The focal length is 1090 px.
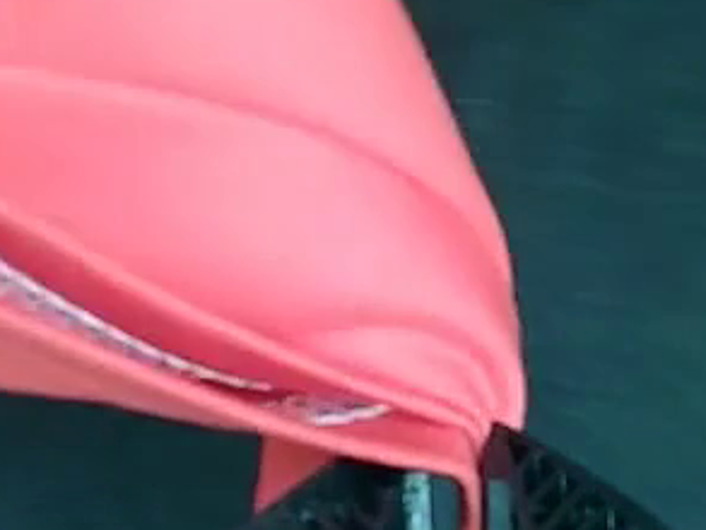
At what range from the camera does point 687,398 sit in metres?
0.190

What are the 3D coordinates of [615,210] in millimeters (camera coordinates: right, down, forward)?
(44, -9, 181)

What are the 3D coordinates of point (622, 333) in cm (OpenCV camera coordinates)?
(4.7, 1.2, 18.8)

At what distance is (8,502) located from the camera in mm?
214

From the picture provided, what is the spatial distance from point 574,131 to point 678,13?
0.082 ft

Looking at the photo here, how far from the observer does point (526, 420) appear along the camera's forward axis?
0.196 meters

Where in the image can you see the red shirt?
[75, 124]

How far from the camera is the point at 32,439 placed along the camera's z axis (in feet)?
0.686

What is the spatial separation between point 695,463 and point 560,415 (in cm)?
2.7

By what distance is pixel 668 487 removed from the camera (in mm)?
196

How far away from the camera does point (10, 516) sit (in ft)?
0.706

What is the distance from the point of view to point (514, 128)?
0.589 feet

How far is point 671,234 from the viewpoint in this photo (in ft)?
0.594

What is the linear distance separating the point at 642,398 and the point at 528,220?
0.039 m
